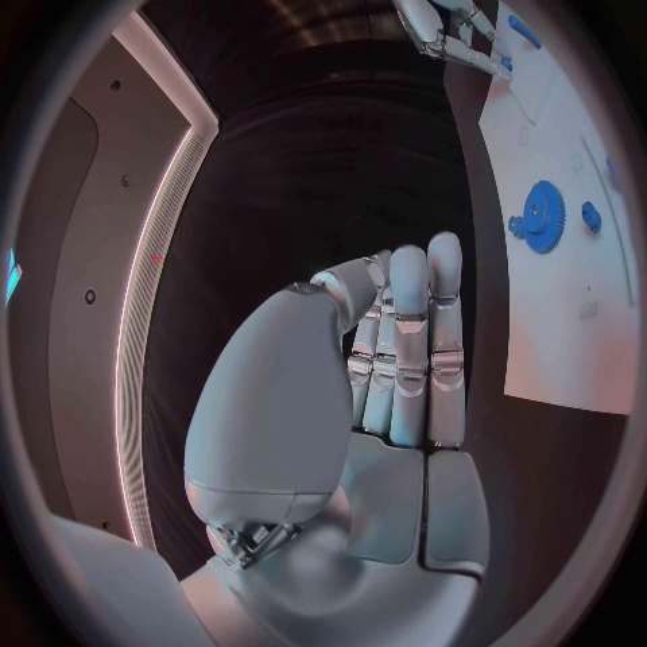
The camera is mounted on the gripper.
depth of the point at 185,409 relative to the point at 392,197, how much more
A. 0.218m B. 0.141m
Answer: B
Estimate how far the point at 219,330 lies from the point at 357,223 in the physical scene.
A. 1.526m B. 0.697m
Answer: B
Tell me the distance from the viewpoint to the point at 485,320.
A. 0.482m B. 0.053m C. 0.231m D. 0.111m
Answer: C
